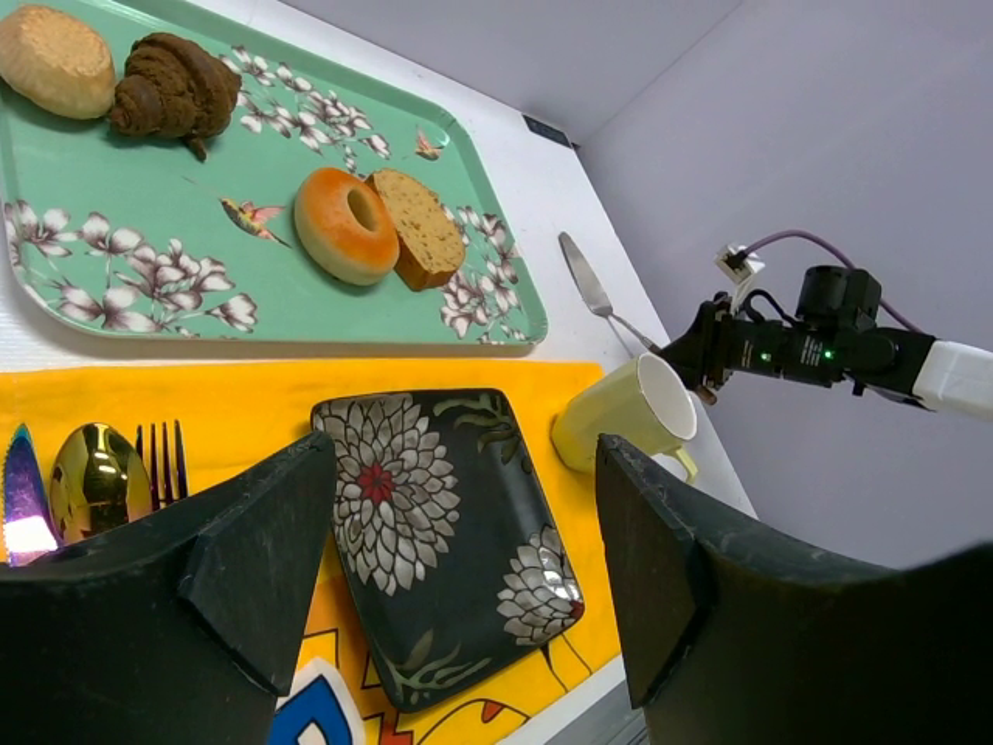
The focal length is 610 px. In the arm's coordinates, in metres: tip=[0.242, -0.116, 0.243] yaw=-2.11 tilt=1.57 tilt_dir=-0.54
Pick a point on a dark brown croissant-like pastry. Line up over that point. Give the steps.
Dark brown croissant-like pastry: pixel (176, 93)
Spot straight below the gripper: (157, 641)
Gap right in the picture ≈ -0.110 m, after correcting for the viewing angle (in raw pixels, the point is right of the landing spot)
Gap up in the picture ≈ 0.313 m
Picture right, in the arm's axes = (cos(yaw), sin(yaw)) = (cos(-2.11), sin(-2.11)) = (-0.513, -0.858)
Picture up, in the arm's axes = (-sin(yaw), cos(yaw)) = (0.858, -0.513)
Move = gap right × picture right + gap up × picture up = -0.110 × (-0.513, -0.858) + 0.313 × (0.858, -0.513) = (0.325, -0.066) m
Target = tip + move = (0.242, -0.116) + (0.325, -0.066) = (0.567, -0.182) m
Length of the move = √(0.325² + (-0.066)²) = 0.332 m
Lined up before moving (within 0.02 m)? 0.332 ≥ 0.02, so no
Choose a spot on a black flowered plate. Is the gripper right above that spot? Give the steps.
Black flowered plate: pixel (442, 544)
Spot straight below the gripper: (157, 641)
Gap right in the picture ≈ 0.159 m
Gap up in the picture ≈ 0.095 m
Picture right, in the arm's axes = (cos(yaw), sin(yaw)) = (cos(-2.11), sin(-2.11)) = (-0.513, -0.858)
Picture up, in the arm's axes = (-sin(yaw), cos(yaw)) = (0.858, -0.513)
Move = gap right × picture right + gap up × picture up = 0.159 × (-0.513, -0.858) + 0.095 × (0.858, -0.513) = (0.000, -0.185) m
Target = tip + move = (0.242, -0.116) + (0.000, -0.185) = (0.242, -0.301) m
Length of the move = √(0.000² + (-0.185)²) = 0.185 m
Lined up (within 0.02 m)? 0.185 ≥ 0.02, so no
